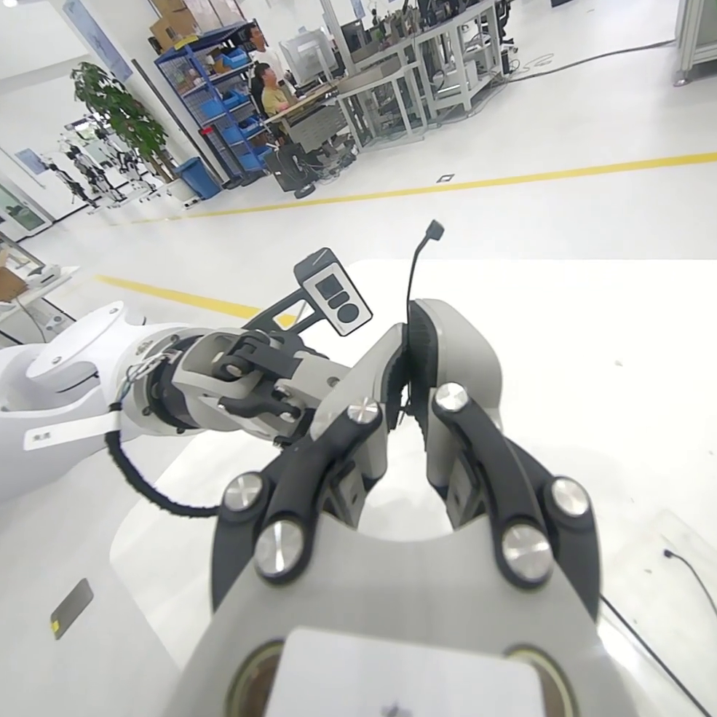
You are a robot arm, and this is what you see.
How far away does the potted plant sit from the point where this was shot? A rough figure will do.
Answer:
4.0 metres
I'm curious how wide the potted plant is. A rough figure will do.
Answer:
0.5 metres
